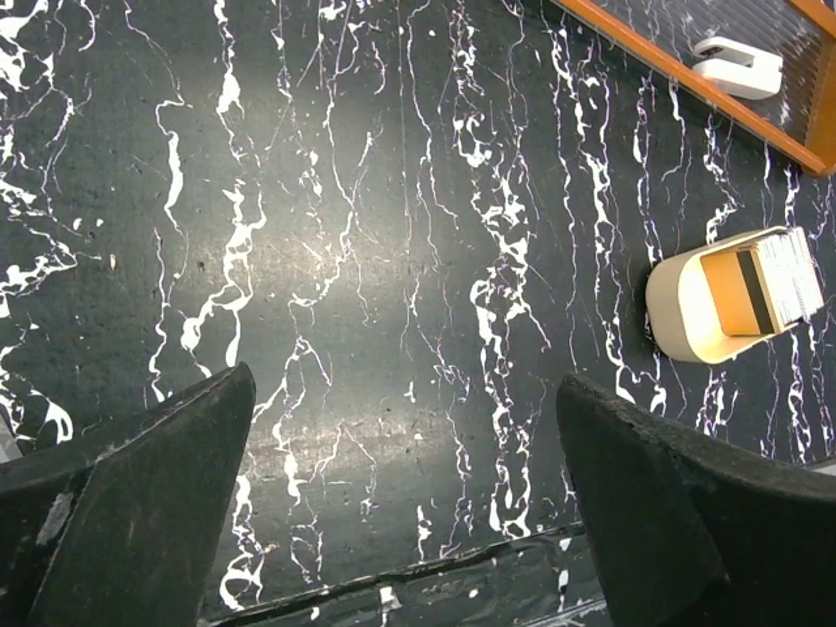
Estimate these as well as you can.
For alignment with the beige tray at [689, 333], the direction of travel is right.
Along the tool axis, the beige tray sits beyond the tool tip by 19.6 centimetres.
